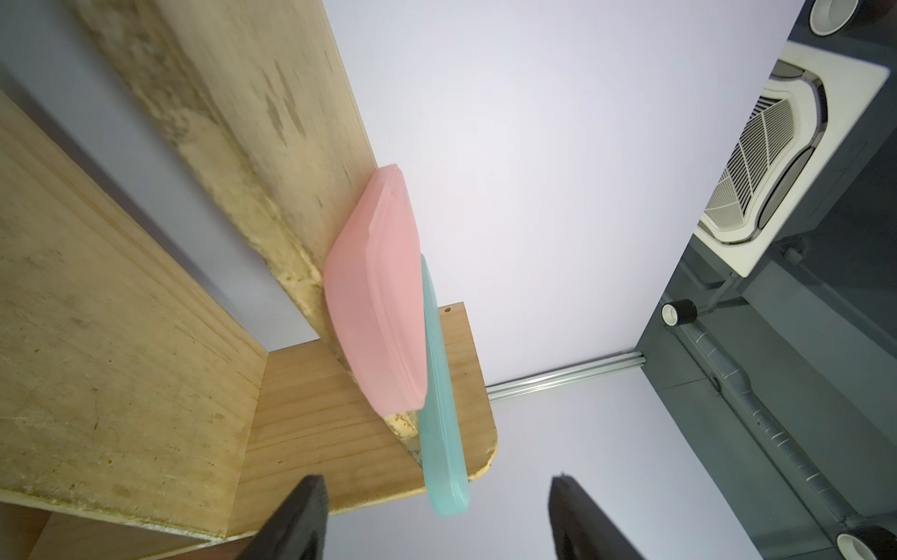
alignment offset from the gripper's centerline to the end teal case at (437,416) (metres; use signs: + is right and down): [-0.008, 0.065]
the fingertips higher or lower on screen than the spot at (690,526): higher
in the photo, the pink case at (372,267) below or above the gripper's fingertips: above
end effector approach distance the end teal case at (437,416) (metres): 0.089
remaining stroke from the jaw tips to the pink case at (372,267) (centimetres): 4.1
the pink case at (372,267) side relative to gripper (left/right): left
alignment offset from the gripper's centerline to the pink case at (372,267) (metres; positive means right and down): [-0.027, -0.049]
